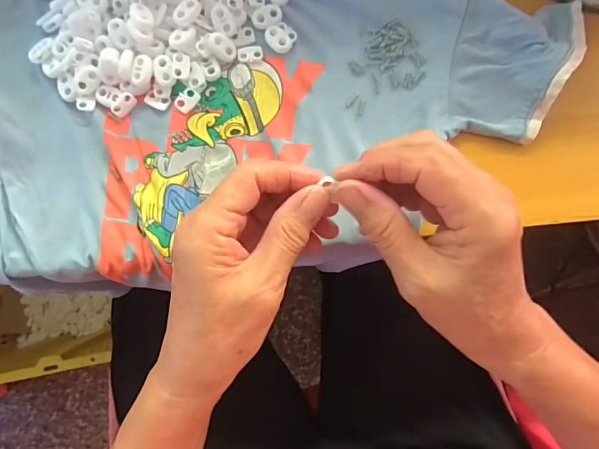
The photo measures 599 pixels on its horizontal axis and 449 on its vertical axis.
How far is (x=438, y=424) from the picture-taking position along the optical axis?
39.1cm

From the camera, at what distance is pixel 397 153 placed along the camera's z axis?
7.93 inches

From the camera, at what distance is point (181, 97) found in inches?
11.49

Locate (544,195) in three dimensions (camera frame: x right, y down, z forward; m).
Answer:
(0.169, -0.020, 0.288)

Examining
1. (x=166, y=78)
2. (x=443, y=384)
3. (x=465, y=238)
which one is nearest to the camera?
(x=465, y=238)

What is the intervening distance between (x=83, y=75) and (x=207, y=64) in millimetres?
90

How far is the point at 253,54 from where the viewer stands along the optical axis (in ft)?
0.980

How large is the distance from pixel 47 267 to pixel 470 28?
0.343 meters

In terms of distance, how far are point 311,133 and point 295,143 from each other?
13 millimetres

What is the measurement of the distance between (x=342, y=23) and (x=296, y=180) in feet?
0.501

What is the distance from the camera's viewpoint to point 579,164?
0.974 ft

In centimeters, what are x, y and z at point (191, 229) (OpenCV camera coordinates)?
(-5.4, 0.2, 20.3)

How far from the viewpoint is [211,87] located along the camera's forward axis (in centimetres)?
29.9

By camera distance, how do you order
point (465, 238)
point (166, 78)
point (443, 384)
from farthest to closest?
point (443, 384), point (166, 78), point (465, 238)

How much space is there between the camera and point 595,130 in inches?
12.06

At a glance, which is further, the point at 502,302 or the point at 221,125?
the point at 221,125

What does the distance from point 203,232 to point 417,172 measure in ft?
0.350

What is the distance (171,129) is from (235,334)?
16.4 centimetres

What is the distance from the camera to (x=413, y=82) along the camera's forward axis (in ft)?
0.966

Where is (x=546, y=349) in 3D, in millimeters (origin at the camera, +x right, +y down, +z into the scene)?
(128, 65, 220)

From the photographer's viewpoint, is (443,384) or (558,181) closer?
(558,181)

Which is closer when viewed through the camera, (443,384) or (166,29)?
(166,29)

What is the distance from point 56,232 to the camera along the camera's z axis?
11.29 inches
